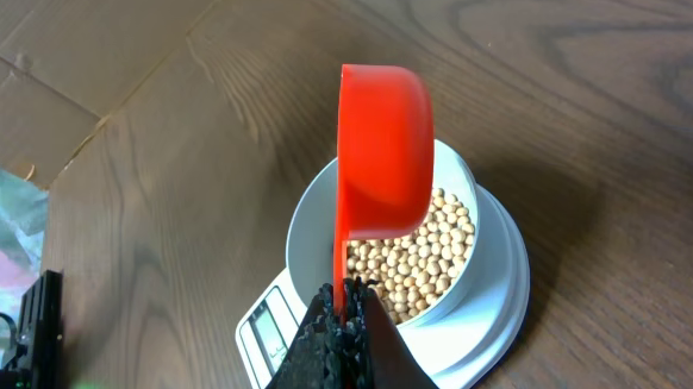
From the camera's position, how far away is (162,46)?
2.682ft

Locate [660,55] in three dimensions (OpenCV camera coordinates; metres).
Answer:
(0.214, -0.095, 0.266)

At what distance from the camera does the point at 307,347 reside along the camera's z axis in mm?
72

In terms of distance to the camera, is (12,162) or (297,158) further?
(12,162)

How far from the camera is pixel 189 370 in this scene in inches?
14.09

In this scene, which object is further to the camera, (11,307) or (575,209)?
(11,307)

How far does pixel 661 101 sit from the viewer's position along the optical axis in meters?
0.25

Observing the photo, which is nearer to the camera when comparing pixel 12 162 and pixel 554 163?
pixel 554 163

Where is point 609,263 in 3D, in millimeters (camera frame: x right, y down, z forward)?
(150, 40, 226)

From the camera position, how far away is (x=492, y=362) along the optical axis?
0.719 feet

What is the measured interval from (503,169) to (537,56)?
0.353 feet

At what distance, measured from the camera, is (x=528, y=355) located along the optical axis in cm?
22.5

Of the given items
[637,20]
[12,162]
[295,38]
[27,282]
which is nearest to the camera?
[637,20]

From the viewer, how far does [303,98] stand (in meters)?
0.47

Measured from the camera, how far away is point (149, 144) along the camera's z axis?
0.65m

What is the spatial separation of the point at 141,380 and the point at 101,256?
0.25 metres

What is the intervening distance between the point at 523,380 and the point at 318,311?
18.7cm

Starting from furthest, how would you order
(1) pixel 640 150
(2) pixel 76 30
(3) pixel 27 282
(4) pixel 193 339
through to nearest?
(3) pixel 27 282 → (2) pixel 76 30 → (4) pixel 193 339 → (1) pixel 640 150

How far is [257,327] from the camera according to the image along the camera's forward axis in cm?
31.6

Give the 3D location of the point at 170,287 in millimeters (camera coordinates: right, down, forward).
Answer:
(-199, 105, 432)

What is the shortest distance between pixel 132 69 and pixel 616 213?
2.943 feet

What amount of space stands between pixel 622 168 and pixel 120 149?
2.512 feet

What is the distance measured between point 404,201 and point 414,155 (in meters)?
0.01
